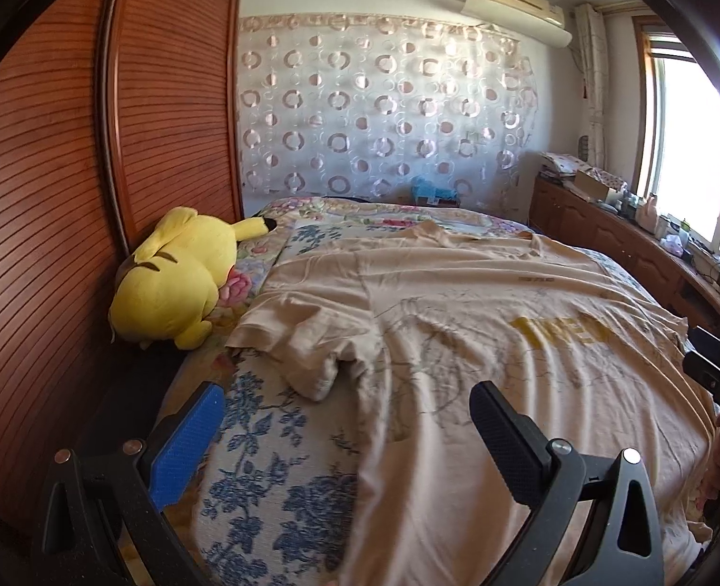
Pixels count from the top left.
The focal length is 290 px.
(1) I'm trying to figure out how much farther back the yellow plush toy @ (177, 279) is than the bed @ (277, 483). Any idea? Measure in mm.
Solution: Just about 372 millimetres.
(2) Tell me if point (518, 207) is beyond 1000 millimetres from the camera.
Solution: yep
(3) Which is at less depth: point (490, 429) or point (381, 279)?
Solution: That would be point (490, 429).
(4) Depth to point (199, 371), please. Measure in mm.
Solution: That's 494 millimetres.
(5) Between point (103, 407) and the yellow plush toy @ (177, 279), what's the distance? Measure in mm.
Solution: They're about 314 millimetres apart.
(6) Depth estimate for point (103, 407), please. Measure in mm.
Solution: 378 millimetres from the camera.
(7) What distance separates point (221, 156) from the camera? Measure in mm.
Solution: I'd estimate 987 millimetres.
